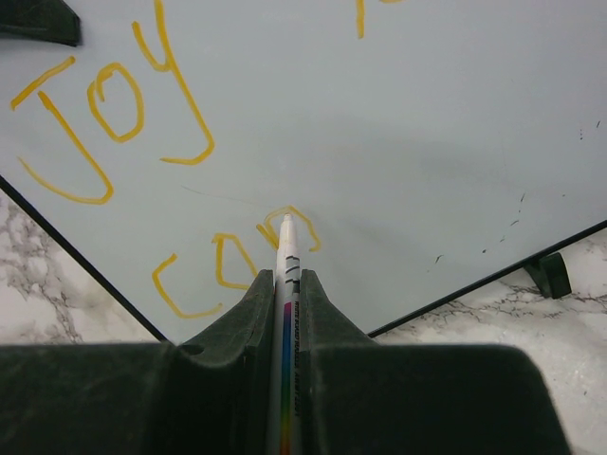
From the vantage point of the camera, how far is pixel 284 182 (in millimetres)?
211

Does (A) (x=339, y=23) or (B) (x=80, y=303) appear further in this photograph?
(B) (x=80, y=303)

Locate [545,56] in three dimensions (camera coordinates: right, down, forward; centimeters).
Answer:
(12.4, -9.0, 19.0)

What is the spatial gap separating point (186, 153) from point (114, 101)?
1.65 inches

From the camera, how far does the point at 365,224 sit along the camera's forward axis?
22.9 cm

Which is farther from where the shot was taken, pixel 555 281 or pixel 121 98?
pixel 555 281

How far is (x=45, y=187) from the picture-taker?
8.02 inches

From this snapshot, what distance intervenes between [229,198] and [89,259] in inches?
3.83

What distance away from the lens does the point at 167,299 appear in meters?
0.246

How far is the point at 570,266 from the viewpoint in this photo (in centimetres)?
26.5

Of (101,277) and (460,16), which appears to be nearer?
(460,16)

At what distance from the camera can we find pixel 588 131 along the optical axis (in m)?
0.211

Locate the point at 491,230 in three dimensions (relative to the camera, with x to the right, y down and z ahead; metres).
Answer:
(0.120, 0.001, 0.240)

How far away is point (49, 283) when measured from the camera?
1.441ft

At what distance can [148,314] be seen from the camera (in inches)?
9.88

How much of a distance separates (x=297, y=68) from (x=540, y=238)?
0.192 metres

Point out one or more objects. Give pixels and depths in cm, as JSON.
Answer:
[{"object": "marker", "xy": [285, 242], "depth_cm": 16.4}]

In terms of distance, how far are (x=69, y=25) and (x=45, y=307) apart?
37.7cm
